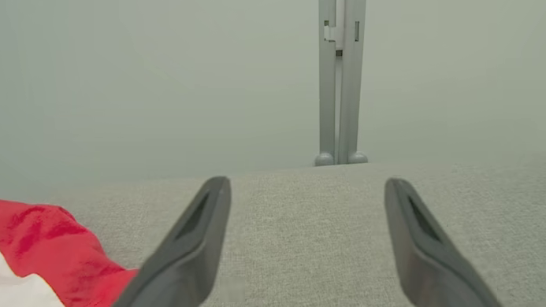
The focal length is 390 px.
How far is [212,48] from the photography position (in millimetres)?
699

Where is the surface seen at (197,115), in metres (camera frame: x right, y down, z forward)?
(-0.142, -0.073, 0.745)

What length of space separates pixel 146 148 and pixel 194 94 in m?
0.14

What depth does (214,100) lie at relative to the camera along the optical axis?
73.6 cm

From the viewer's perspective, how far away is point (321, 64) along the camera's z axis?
2.385 feet

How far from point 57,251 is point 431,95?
27.25 inches

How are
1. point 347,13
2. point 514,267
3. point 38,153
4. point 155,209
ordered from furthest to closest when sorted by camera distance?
point 38,153 → point 347,13 → point 155,209 → point 514,267

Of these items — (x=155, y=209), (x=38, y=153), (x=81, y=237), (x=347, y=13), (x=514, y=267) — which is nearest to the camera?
(x=514, y=267)

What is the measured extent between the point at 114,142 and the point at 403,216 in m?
0.74

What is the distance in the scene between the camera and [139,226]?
36.7 centimetres

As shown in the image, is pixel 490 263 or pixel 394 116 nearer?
pixel 490 263

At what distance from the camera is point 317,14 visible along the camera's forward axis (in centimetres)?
69.1

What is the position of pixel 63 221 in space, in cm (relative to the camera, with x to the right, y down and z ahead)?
(-17.7, 5.8, 33.3)

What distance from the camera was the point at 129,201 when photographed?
16.41 inches

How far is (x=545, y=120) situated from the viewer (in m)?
0.80

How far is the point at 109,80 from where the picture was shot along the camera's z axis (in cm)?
70.6

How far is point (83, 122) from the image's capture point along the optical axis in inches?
28.77

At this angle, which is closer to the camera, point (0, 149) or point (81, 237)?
point (81, 237)

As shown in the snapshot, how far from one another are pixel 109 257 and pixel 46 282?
67 mm

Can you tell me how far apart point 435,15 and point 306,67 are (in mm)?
253

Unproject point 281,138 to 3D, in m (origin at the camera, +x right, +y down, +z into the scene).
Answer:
(0.019, -0.031, 0.779)

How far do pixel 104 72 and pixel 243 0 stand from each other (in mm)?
275

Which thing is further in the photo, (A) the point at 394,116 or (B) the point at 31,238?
(A) the point at 394,116
